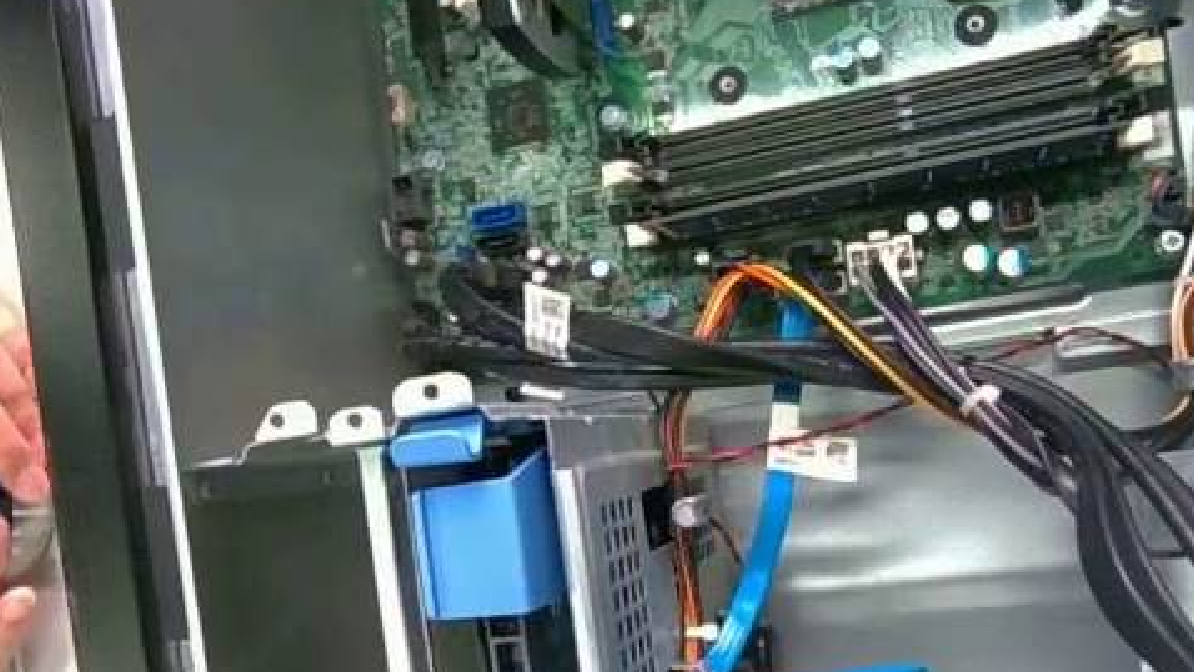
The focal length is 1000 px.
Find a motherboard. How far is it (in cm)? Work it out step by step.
Pixel: (678, 61)
Edges: (390, 88), (1167, 88)
Apparent size = 1167 - 390 = 777 px
Actual size ≈ 24.1 cm
Depth = focal length × actual size / apparent size = 1000 × 24.1 / 777 = 31.0 cm
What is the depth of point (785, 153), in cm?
30.0
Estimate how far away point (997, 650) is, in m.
0.314
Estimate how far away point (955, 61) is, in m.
0.292
